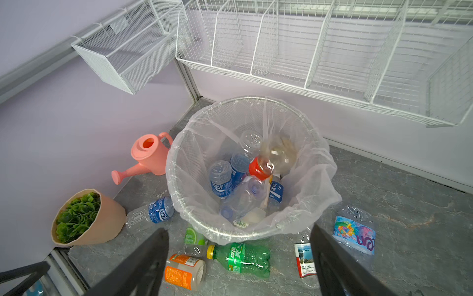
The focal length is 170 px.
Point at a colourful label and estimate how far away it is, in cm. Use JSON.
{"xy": [358, 235], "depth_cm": 39.4}
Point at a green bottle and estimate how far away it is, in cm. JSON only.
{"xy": [242, 258], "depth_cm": 39.9}
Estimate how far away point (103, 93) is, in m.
0.50
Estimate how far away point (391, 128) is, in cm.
46.0
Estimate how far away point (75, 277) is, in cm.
48.4
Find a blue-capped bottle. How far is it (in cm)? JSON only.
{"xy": [220, 168], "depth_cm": 42.4}
